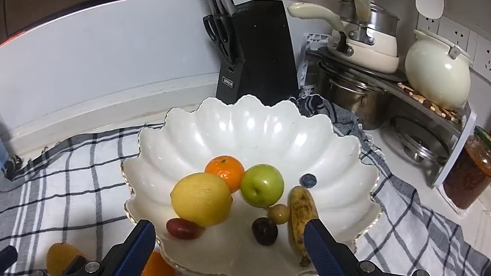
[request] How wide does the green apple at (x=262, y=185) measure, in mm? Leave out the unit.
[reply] 48
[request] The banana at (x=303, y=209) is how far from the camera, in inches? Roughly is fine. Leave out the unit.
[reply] 9
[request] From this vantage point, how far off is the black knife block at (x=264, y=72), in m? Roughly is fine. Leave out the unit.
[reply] 0.37
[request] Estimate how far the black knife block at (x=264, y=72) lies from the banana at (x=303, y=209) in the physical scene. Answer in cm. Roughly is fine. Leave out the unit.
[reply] 26
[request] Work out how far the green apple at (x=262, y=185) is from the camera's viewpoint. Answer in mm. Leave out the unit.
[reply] 228
